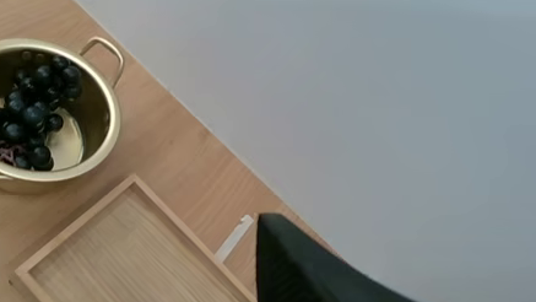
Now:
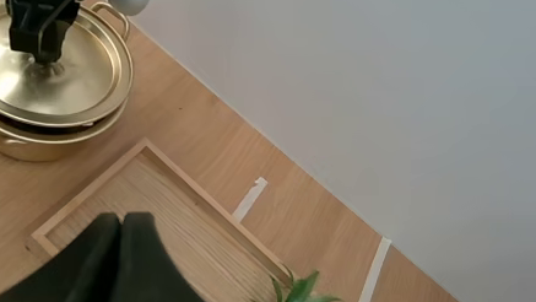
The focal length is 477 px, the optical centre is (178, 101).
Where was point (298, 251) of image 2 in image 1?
hidden
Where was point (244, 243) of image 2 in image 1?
[226, 284]
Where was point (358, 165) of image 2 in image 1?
[344, 208]
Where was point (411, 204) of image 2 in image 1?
[394, 250]
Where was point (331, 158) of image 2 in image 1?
[318, 200]
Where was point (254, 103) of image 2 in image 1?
[244, 140]
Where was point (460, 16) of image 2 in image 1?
[447, 75]
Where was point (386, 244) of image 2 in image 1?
hidden
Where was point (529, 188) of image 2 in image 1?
[509, 245]
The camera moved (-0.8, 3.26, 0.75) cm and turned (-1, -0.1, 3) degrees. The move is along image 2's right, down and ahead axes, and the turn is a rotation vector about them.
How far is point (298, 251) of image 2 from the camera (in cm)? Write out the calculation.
Same point in image 1: hidden, so can't triangulate
Depth by eye ≈ 52.2 cm
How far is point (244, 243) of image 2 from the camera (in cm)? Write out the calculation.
Same point in image 1: (226, 284)
Lens distortion: small
Corrected for the turn = (226, 284) rotated by (1, 0.1, -3) degrees = (236, 272)
Parallax in y = 272 − 243 = 29 px
Pixels from centre = 272 − 101 = 171 px
Depth = (focal length × move down − pixels from centre × move ahead) / parallax = (477 × 3.26 − 171 × 0.75) / 29 = (1555.02 − 128.25) / 29 = 1426.77 / 29 = 49.2 cm
